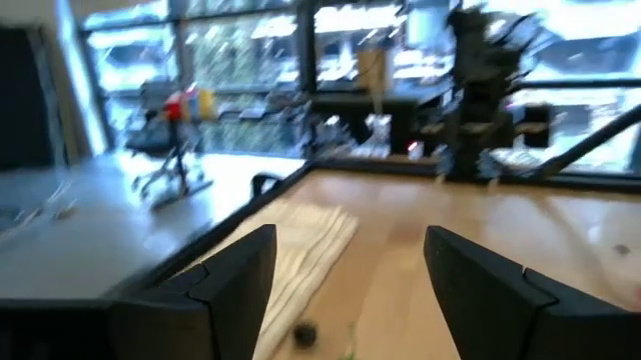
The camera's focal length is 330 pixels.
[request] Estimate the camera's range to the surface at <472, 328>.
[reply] I'd estimate 3.1 in.
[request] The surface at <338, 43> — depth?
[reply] The surface at <338, 43> sits about 89.1 in away.
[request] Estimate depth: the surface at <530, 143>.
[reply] Close to 18.2 in.
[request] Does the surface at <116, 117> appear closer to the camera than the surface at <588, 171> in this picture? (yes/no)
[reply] no
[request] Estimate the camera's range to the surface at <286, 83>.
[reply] It's 121.6 in away.
